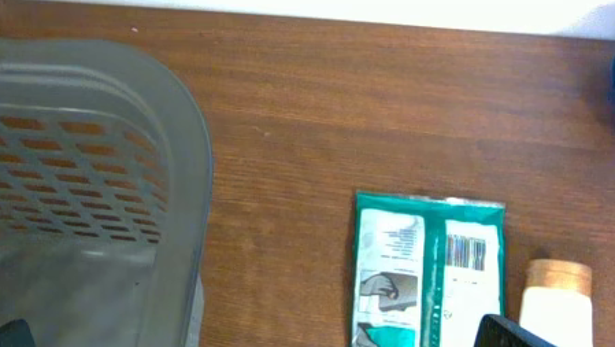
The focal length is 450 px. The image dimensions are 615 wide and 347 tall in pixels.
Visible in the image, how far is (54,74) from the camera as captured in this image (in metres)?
0.184

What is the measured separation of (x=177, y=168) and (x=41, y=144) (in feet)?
0.520

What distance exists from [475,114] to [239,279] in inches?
12.52

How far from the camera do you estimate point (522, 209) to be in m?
0.478

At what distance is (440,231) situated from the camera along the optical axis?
1.452ft

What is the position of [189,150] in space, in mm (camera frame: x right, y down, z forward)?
(-45, -9, 165)

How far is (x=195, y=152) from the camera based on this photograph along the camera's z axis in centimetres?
16.5

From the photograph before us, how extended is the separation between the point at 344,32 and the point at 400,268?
0.976ft

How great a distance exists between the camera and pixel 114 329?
0.403m

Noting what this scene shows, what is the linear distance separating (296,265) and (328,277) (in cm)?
3.3

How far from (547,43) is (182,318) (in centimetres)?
56.9

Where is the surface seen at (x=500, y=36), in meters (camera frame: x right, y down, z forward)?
(0.230, -0.164, 0.566)

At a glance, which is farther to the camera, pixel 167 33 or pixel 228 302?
pixel 167 33

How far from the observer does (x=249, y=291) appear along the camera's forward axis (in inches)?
16.89

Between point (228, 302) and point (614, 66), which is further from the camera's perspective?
point (614, 66)

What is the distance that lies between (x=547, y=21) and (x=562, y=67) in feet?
0.186

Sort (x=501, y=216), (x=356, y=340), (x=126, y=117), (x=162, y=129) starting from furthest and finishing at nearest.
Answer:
1. (x=501, y=216)
2. (x=356, y=340)
3. (x=126, y=117)
4. (x=162, y=129)

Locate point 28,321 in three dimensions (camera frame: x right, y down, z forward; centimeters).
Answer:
(-27.3, 14.5, 40.1)

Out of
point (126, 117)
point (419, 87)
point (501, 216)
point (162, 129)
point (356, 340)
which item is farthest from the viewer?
point (419, 87)

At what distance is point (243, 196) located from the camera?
46.8 cm

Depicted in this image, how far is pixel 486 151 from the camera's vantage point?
50.3cm

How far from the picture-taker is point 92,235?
42.0 centimetres

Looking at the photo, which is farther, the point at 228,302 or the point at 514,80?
the point at 514,80
